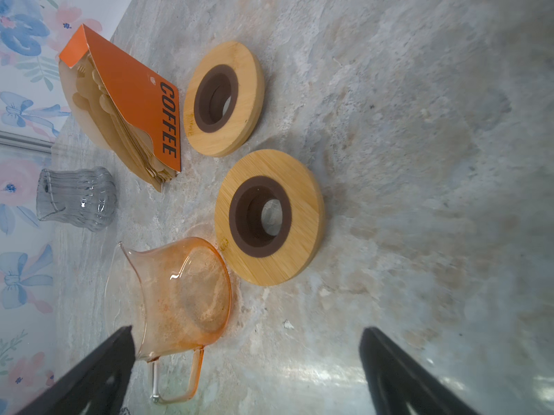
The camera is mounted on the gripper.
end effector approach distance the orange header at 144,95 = 222 mm.
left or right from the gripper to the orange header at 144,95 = Left.
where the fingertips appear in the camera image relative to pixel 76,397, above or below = Above.
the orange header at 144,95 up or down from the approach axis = Up.
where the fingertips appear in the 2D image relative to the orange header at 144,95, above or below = Below.
